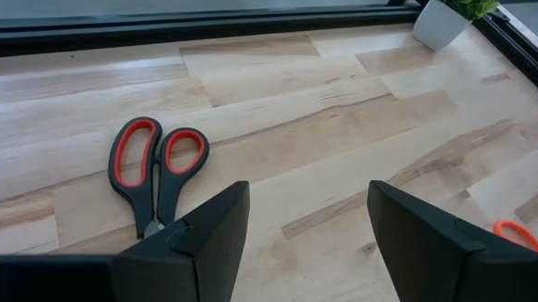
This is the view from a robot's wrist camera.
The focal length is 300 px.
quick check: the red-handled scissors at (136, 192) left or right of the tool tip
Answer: left
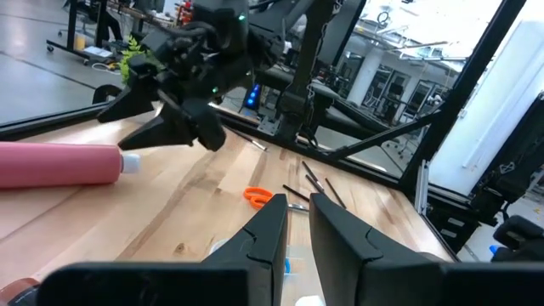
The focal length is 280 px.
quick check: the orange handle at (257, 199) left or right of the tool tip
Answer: left
